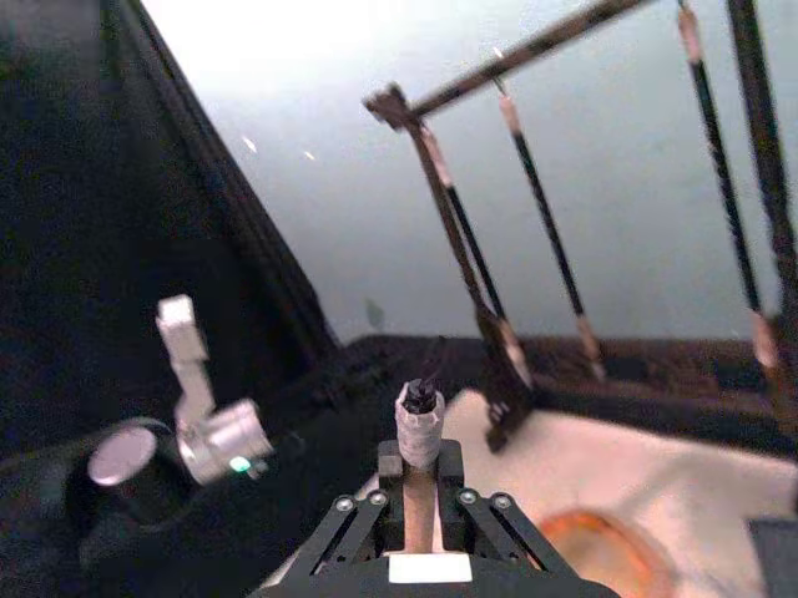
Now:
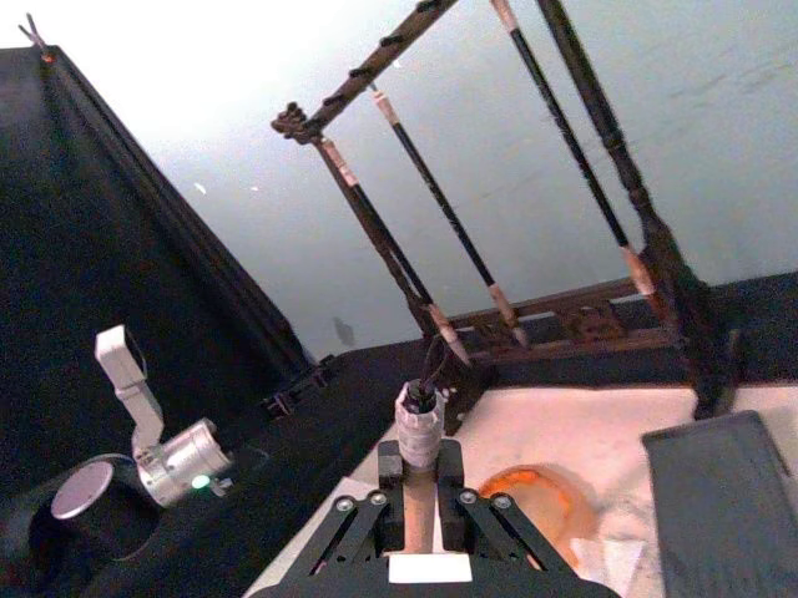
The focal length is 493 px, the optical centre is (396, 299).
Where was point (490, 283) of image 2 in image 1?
[579, 313]
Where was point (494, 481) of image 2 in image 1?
[553, 519]
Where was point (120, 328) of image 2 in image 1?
[185, 301]
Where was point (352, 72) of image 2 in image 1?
[481, 70]
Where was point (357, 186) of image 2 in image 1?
[452, 189]
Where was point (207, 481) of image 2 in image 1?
[247, 464]
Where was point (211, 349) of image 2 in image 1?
[238, 312]
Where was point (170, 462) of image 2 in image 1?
[213, 441]
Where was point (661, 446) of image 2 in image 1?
[774, 535]
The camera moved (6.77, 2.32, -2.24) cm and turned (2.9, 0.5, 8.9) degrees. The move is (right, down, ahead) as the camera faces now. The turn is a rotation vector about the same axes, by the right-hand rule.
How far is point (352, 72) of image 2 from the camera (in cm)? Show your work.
Same point in image 1: (481, 70)
Lens distortion: small
Corrected for the turn = (481, 70) rotated by (-2.9, -0.5, -8.9) degrees = (441, 90)
Parallax in x = 441 − 352 = 89 px
Pixels from centre = 441 − 396 = 45 px
Depth = (focal length × move right − pixels from centre × move ahead) ÷ parallax = (493 × 6.77 − 45 × (-2.24)) ÷ 89 = (3337.61 − (-100.8)) ÷ 89 = 3438.41 ÷ 89 = 38.6 cm
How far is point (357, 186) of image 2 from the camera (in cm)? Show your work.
Same point in image 1: (452, 189)
Lens distortion: small
Corrected for the turn = (452, 189) rotated by (-2.9, -0.5, -8.9) degrees = (432, 208)
Parallax in x = 432 − 357 = 75 px
Pixels from centre = 432 − 396 = 36 px
Depth = (focal length × move right − pixels from centre × move ahead) ÷ parallax = (493 × 6.77 − 36 × (-2.24)) ÷ 75 = (3337.61 − (-80.64)) ÷ 75 = 3418.25 ÷ 75 = 45.6 cm
